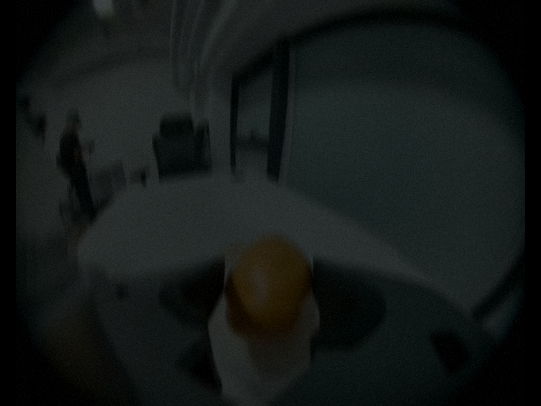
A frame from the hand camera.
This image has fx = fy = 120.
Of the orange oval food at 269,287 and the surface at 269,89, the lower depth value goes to the orange oval food at 269,287.
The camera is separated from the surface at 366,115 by 0.421 m.
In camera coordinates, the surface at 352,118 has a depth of 0.486 m.
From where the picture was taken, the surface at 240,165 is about 1.713 m away.
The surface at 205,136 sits 1.426 m from the camera.
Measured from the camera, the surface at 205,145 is 1.462 m away.
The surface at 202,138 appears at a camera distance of 1.077 m.
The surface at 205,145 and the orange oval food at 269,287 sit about 1.845 m from each other.
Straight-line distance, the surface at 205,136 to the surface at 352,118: 1.674 m.
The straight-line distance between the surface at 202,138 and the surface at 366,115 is 1.367 m.
